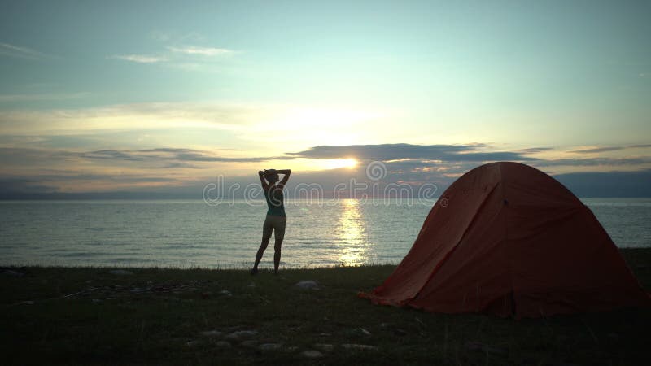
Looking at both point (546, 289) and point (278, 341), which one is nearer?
point (278, 341)

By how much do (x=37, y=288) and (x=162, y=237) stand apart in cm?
3503

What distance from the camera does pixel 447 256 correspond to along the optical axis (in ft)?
28.8

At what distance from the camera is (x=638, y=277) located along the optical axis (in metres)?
12.1

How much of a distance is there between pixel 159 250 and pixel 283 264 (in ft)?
45.0

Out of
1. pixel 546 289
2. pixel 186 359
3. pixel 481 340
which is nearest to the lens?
pixel 186 359

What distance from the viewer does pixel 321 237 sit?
1734 inches

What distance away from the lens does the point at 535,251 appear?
848 cm

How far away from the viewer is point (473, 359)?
565cm

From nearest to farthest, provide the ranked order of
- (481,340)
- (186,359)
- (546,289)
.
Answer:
1. (186,359)
2. (481,340)
3. (546,289)

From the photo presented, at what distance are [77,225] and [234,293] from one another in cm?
6185

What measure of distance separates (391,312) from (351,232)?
45.2m

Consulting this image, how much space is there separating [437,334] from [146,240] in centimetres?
3863

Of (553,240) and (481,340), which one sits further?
(553,240)

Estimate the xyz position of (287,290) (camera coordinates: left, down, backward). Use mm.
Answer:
(898, 2560, -10414)

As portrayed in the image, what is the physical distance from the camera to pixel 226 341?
21.0 ft

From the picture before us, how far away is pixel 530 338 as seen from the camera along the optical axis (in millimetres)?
6711

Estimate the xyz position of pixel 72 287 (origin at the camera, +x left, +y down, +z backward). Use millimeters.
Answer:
(6093, 2521, -10578)

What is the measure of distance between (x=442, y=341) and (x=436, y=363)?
1.15m

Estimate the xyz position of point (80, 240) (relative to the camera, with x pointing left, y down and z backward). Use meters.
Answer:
(22.56, 5.29, -40.47)

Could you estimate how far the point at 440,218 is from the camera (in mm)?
9961

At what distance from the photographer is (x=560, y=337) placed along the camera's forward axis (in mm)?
6695

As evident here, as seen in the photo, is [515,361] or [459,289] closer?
[515,361]
